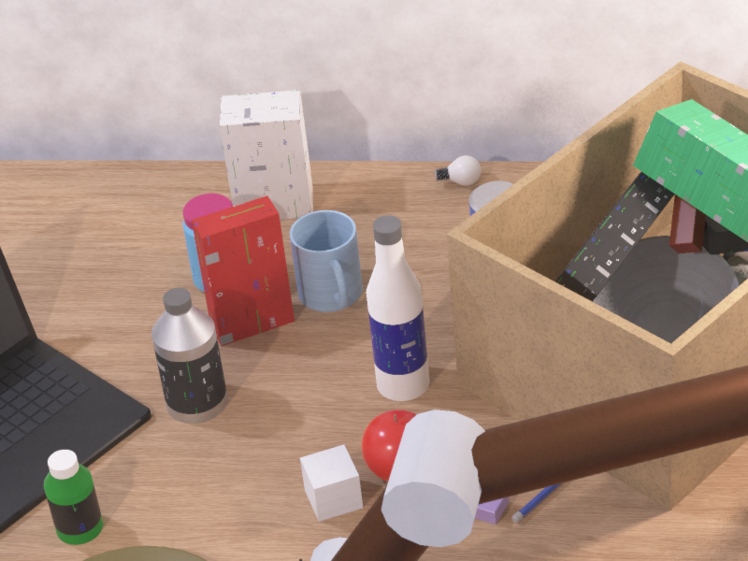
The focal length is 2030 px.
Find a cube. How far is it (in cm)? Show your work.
Pixel: (331, 482)
Edges: (322, 451), (341, 513)
Size in the image = sqrt((341 - 322)**2 + (513 - 451)**2) = 65 px
True size ~ 6.8 cm
Depth = focal length * true size / size in the image = 2030 * 6.8 / 65 = 212.4 cm
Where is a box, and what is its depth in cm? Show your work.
Pixel: (615, 237)
Edges: (599, 225), (631, 251)
Size in the image = sqrt((631 - 599)**2 + (251 - 225)**2) = 41 px
True size ~ 4.4 cm
Depth = focal length * true size / size in the image = 2030 * 4.4 / 41 = 217.9 cm
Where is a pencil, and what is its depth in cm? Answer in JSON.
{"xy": [533, 503], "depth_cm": 212.9}
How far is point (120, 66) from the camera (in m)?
2.621
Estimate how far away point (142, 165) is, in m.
2.650
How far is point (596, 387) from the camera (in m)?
2.095
